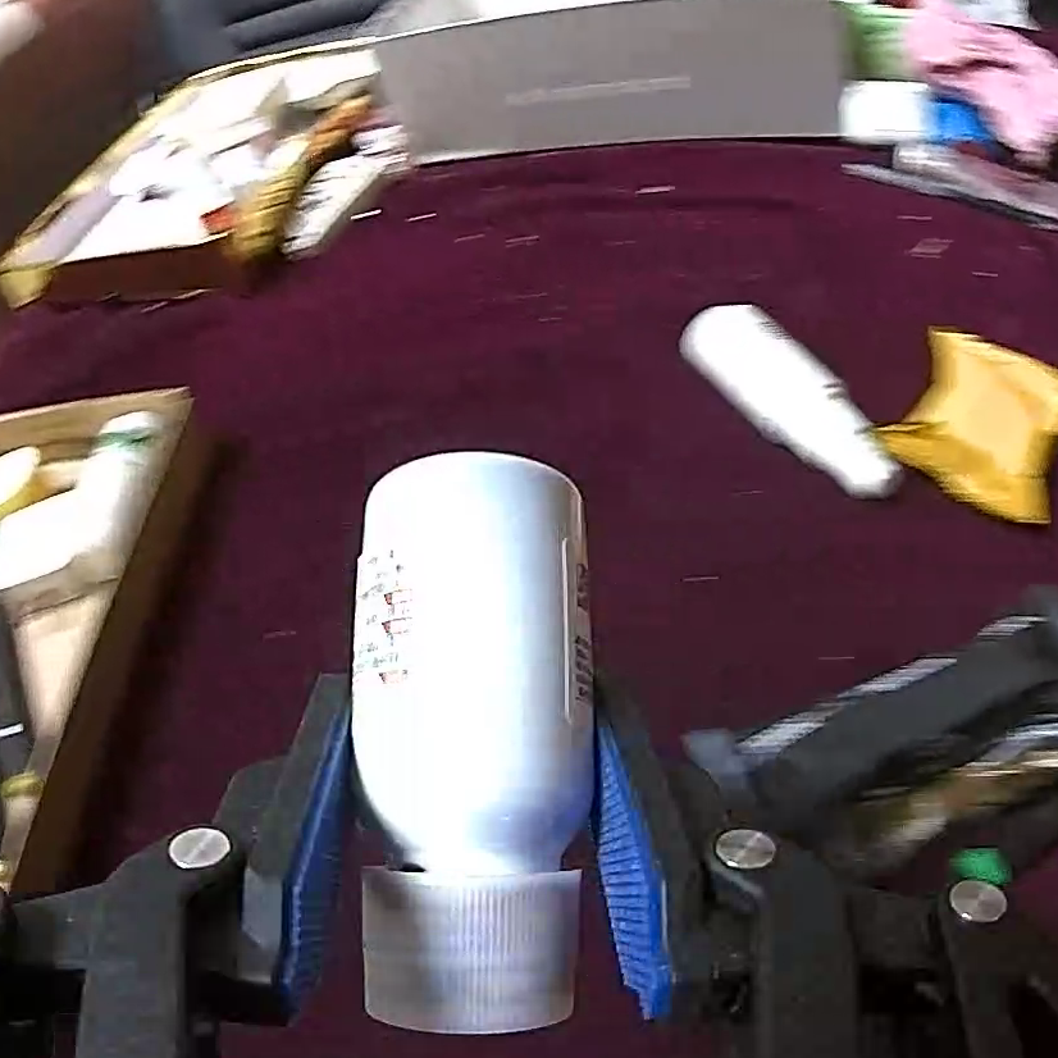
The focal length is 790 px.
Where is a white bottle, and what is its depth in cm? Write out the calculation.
Pixel: (474, 619)
Endpoints: (354, 742), (591, 742)
Span in pixels = 591 − 354 = 237 px
Real span ≈ 3.1 cm
Distance from the camera = focal length × real span / span in pixels = 790 × 3.1 / 237 = 10.3 cm
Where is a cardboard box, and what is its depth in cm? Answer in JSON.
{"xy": [694, 28], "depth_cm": 35.9}
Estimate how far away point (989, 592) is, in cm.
22.8
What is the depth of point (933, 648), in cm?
22.5
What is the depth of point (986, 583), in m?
0.230
